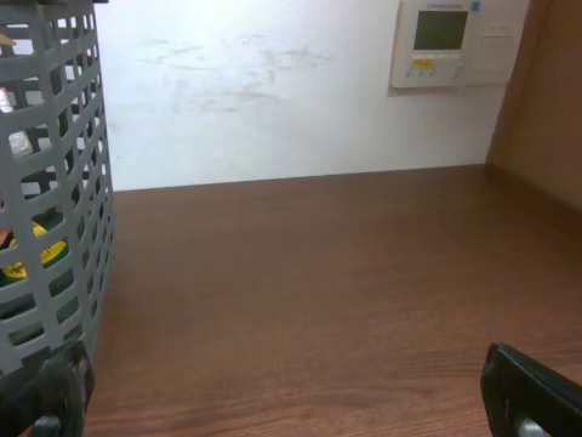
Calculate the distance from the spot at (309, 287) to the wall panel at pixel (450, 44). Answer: Just about 443 millimeters.
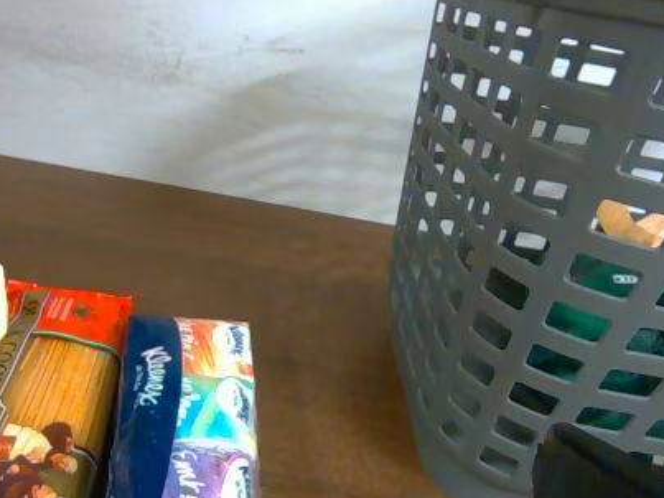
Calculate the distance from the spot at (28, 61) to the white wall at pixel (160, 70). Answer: Just about 145 millimeters.
